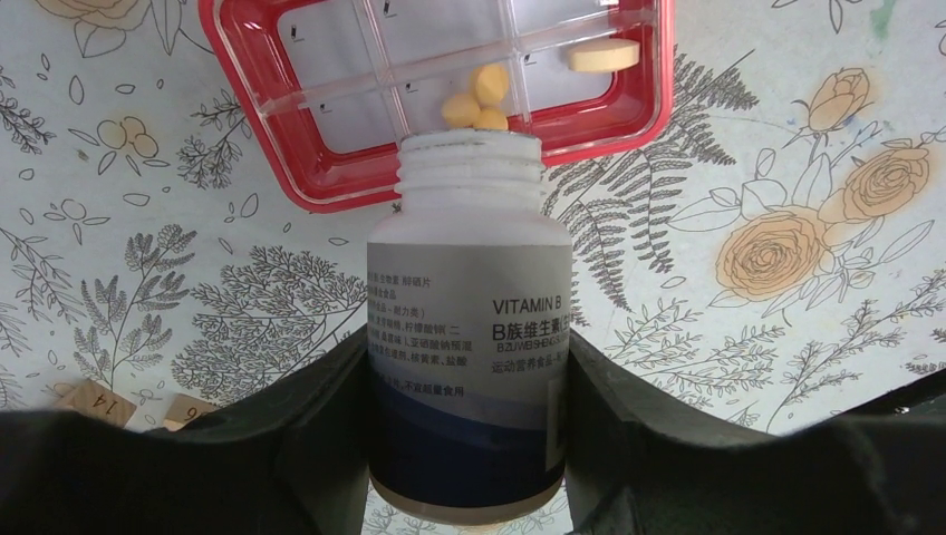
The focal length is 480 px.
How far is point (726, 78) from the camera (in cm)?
14.2
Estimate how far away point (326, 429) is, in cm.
8.4
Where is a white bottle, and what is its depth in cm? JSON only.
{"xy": [469, 255], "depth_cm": 9.6}
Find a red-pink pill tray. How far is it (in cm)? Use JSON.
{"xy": [604, 132], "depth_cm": 13.8}
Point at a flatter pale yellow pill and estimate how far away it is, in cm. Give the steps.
Position in the image: (600, 55)
Edges: (567, 55), (639, 55)
Size in pixels = 639 - 567 = 72 px
True size ≈ 1.9 cm
Depth = focal length × true size / size in pixels = 480 × 1.9 / 72 = 12.7 cm
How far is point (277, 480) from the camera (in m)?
0.06
